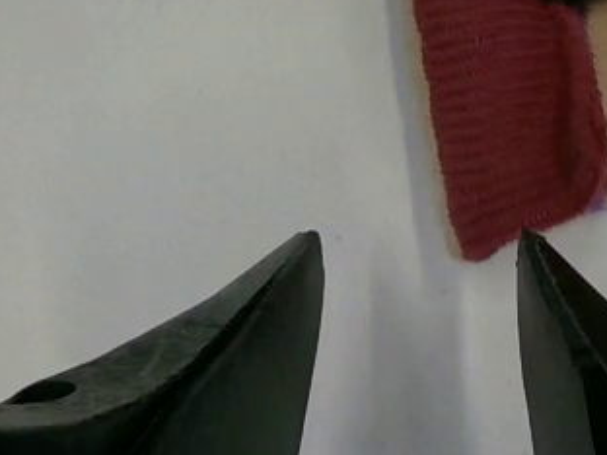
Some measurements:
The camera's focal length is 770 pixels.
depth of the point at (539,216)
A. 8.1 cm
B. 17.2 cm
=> B. 17.2 cm
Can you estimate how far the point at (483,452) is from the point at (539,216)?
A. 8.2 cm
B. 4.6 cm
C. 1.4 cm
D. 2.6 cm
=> A. 8.2 cm
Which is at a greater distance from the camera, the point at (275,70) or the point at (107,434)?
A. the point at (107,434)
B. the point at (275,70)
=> B. the point at (275,70)
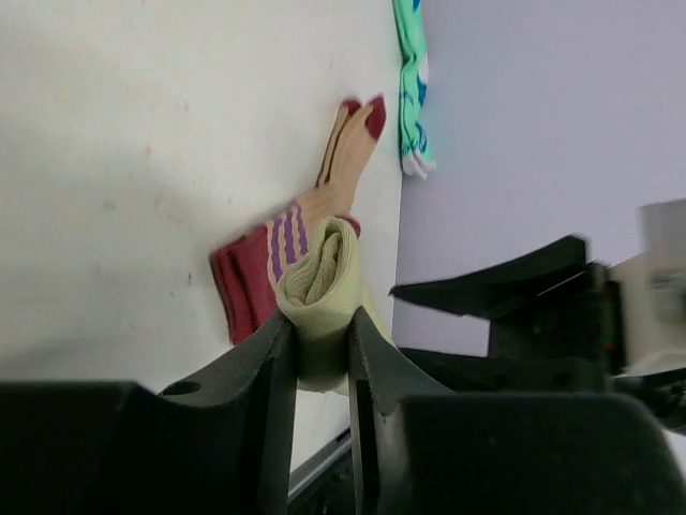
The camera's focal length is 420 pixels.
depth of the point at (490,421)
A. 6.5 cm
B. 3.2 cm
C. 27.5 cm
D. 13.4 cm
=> B. 3.2 cm
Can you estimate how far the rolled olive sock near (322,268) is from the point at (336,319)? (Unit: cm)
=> 1.6 cm
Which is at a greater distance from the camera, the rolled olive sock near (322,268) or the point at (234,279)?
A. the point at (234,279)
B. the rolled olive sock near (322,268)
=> A. the point at (234,279)
